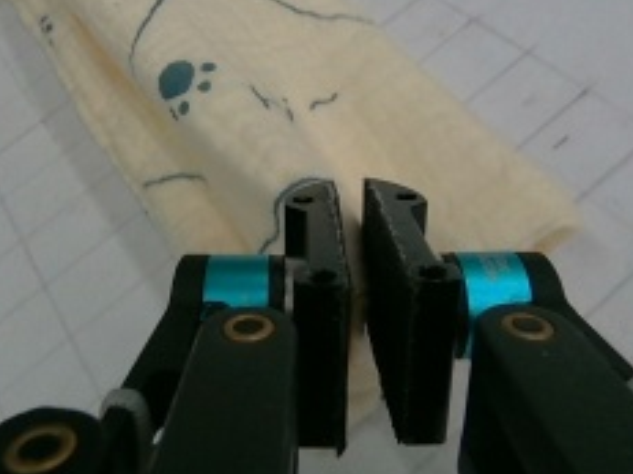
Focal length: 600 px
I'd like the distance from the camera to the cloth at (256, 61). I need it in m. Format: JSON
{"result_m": 0.128}

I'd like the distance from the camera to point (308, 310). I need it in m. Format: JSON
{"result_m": 0.076}

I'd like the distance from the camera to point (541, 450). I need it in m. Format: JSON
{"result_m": 0.056}

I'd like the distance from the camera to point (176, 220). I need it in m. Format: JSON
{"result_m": 0.154}

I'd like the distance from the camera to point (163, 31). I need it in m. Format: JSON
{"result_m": 0.149}

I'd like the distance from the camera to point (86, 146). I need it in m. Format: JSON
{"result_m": 0.184}

